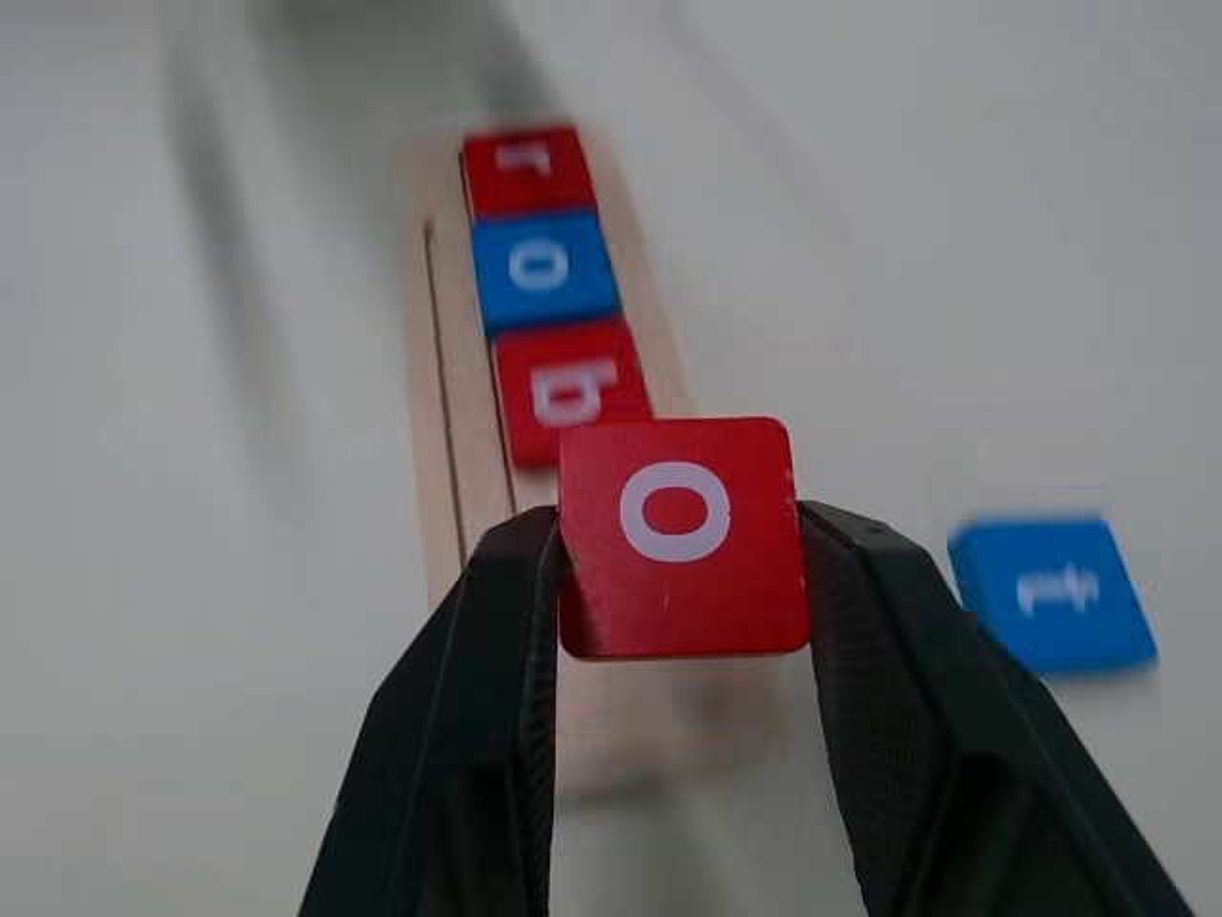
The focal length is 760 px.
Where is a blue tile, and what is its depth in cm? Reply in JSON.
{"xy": [541, 266], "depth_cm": 17.8}
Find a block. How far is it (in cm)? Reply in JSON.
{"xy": [676, 507], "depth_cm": 9.5}
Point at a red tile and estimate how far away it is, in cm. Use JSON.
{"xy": [566, 377], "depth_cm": 16.6}
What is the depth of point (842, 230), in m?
0.215
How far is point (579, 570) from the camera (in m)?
0.093
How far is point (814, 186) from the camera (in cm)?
22.3
